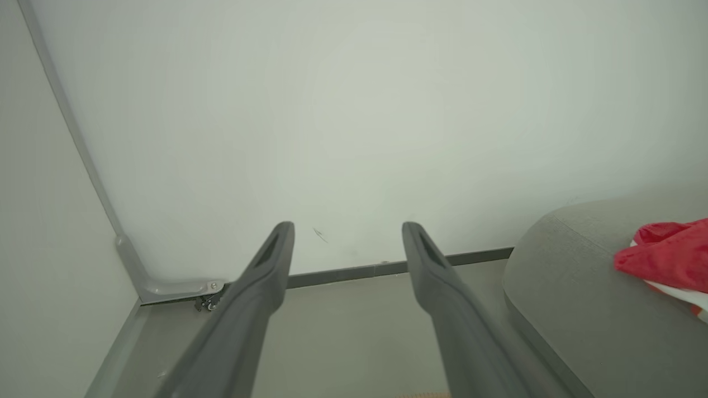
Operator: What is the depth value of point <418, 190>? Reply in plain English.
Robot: The z-distance from the camera to point <418, 190> is 77.6 cm.
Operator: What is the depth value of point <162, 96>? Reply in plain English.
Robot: The z-distance from the camera to point <162, 96> is 57.2 cm.
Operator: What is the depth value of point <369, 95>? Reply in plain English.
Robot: The z-distance from the camera to point <369, 95> is 64.7 cm.
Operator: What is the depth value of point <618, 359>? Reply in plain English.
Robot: The z-distance from the camera to point <618, 359> is 39.2 cm.
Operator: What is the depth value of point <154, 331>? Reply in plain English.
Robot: The z-distance from the camera to point <154, 331> is 67.8 cm.
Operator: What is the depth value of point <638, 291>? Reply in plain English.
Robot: The z-distance from the camera to point <638, 291> is 38.4 cm.
